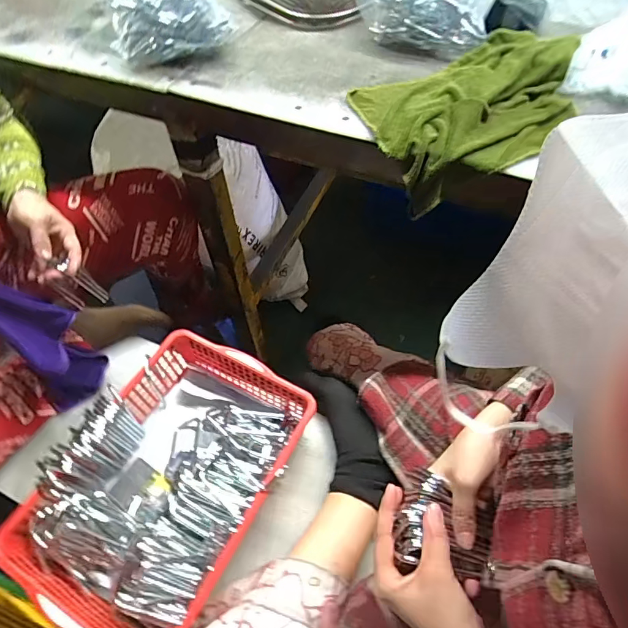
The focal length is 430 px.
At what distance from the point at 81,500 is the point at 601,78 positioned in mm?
851

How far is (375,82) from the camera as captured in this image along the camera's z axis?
57.7 centimetres

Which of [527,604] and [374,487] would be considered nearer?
[527,604]

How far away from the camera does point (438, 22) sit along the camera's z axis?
0.576m

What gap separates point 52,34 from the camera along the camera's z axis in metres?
0.690

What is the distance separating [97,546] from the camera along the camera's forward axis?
22.09 inches

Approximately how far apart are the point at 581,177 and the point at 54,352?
2.092ft

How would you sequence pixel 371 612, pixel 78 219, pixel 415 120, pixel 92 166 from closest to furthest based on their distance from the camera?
pixel 371 612 → pixel 415 120 → pixel 78 219 → pixel 92 166

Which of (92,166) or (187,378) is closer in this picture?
(187,378)

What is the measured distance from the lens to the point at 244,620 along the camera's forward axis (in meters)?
0.461

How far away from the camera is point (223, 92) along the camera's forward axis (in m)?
0.577

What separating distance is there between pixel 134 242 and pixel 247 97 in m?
0.335

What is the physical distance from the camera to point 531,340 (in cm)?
16.2

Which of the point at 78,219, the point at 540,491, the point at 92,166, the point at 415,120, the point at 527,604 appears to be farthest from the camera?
the point at 92,166

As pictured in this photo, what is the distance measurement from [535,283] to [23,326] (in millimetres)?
608

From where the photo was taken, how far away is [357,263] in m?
1.474

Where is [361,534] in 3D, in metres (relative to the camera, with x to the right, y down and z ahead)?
(0.059, 0.277, 0.539)

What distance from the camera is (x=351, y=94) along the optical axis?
21.47 inches

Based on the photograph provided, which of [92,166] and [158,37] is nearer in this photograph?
[158,37]

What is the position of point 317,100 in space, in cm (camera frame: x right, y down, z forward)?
(0.4, -27.9, 56.1)

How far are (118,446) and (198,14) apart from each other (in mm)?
617

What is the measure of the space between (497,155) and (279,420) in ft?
1.483

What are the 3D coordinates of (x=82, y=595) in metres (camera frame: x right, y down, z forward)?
(-0.284, 0.345, 0.527)
